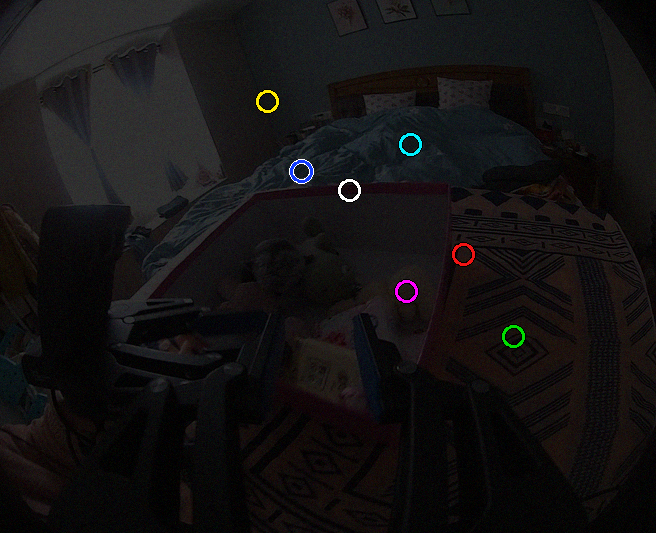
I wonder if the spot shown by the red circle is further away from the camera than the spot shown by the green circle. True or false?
true
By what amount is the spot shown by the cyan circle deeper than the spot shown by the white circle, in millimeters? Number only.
645
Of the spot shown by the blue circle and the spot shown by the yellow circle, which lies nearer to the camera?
spot shown by the blue circle
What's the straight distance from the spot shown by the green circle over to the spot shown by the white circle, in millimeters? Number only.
248
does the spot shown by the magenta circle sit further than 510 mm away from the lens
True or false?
false
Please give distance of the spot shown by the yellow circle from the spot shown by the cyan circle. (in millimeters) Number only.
2183
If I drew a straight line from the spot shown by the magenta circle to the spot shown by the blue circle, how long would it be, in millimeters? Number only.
1016
